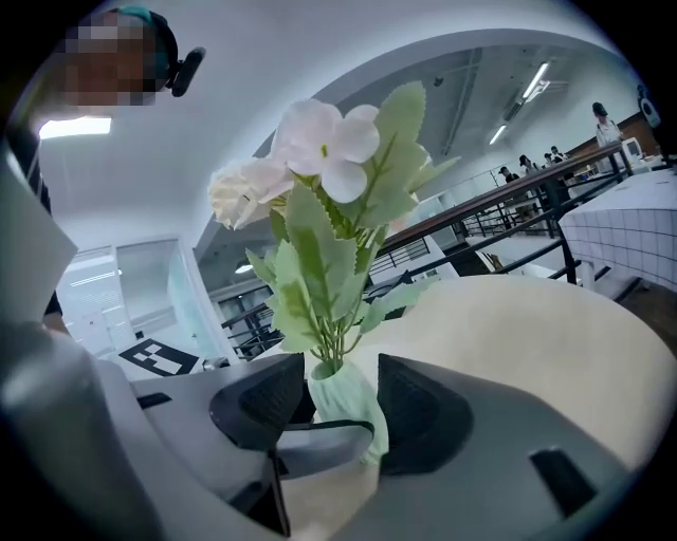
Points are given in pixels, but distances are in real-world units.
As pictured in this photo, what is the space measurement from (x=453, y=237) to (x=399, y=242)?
511.9cm

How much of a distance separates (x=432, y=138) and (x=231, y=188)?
17.152 feet

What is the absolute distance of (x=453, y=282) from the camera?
17.83 inches

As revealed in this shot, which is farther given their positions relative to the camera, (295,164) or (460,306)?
(460,306)

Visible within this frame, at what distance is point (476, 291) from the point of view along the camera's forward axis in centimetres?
32.8

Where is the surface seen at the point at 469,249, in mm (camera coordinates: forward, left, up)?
(702, -683, 117)

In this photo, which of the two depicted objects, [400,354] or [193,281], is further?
[193,281]

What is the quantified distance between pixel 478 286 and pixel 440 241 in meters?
5.258

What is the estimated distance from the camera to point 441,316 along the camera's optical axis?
0.316 meters

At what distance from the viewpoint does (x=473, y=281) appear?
1.258ft

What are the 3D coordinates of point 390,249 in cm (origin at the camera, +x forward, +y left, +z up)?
(84.6, -28.2, 12.2)

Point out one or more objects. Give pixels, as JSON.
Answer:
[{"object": "blooms", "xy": [318, 159]}]

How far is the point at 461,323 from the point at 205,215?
2.304 metres

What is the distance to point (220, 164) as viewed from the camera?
48.39 inches

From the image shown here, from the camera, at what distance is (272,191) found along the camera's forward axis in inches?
3.11

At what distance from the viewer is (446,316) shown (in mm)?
305

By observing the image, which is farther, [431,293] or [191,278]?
[191,278]

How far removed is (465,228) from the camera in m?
4.076
